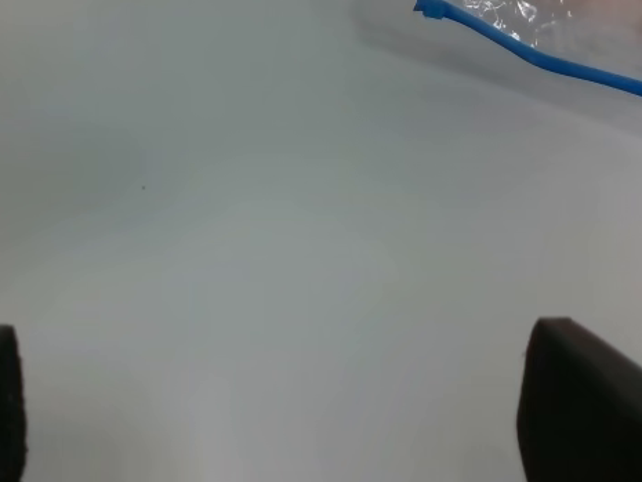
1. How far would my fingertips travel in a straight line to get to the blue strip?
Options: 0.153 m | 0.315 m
0.315 m
